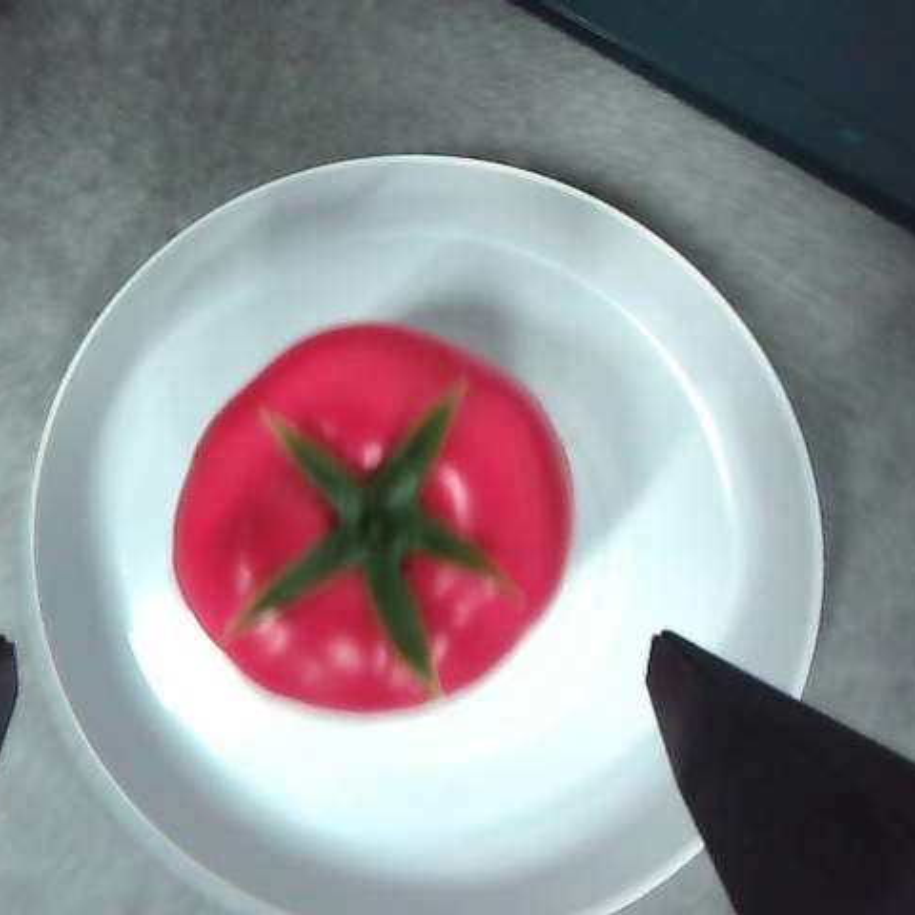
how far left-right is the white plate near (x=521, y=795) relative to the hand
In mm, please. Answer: right 46 millimeters
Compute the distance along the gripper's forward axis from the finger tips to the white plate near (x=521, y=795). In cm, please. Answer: ~6.5 centimeters
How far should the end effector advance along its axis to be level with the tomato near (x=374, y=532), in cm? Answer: ~3.9 centimeters
